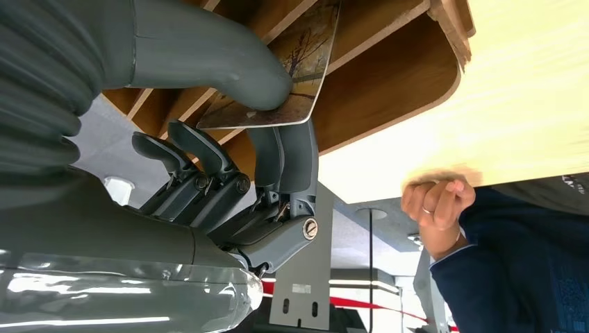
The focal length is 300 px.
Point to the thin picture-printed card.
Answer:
(292,77)

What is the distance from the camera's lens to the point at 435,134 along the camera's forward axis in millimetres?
321

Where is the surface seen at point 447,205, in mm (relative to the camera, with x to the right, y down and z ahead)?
(192, 43, 370)

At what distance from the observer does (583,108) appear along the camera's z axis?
270 millimetres

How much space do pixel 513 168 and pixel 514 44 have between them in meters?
0.19

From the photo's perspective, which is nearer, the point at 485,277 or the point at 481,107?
the point at 481,107

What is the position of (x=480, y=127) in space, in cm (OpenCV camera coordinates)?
(19.3, -4.4, 30.5)

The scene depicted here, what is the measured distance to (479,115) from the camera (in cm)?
29.0

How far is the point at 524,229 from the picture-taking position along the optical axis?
557mm

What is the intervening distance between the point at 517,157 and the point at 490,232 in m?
0.33

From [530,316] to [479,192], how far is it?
25.3 cm

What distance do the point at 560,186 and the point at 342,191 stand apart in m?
0.37

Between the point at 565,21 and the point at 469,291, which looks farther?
the point at 469,291

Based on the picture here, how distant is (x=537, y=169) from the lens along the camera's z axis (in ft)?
1.18

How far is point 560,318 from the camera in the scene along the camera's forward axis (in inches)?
18.22

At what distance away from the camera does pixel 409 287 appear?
285.0cm

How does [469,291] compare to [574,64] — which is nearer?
[574,64]

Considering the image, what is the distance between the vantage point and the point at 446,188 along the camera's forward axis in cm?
37.1
